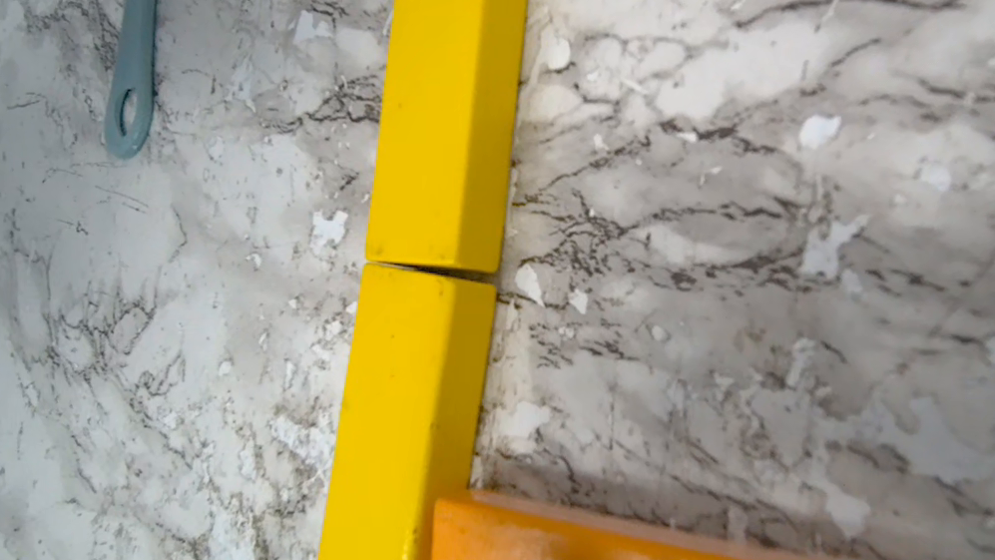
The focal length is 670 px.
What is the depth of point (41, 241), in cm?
29.3
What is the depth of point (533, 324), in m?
0.146
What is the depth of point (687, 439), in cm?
12.5
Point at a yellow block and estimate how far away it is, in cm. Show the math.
Pixel: (438, 202)
Edges: (391, 37), (521, 52)
Size in pixels = √((521 - 391)² + (52 - 37)²) = 131 px
Actual size ≈ 3.1 cm
Depth = focal length × actual size / size in pixels = 670 × 3.1 / 131 = 15.9 cm
